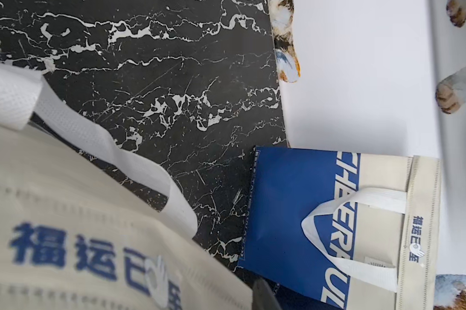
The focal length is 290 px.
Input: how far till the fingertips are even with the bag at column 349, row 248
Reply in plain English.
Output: Something like 0.213 m.
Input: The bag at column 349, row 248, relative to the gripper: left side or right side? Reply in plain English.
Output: Right for the bag at column 349, row 248.
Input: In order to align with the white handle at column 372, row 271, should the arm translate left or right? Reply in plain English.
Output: Right!
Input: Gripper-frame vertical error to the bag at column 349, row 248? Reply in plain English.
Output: In the tool frame, the vertical correction needed to align with the bag at column 349, row 248 is 0.209 m down.
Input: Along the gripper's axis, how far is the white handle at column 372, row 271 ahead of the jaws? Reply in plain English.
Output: About 0.179 m along the axis.
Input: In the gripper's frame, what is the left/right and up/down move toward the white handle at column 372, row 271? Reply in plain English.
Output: It's 0.187 m to the right and 0.208 m down.
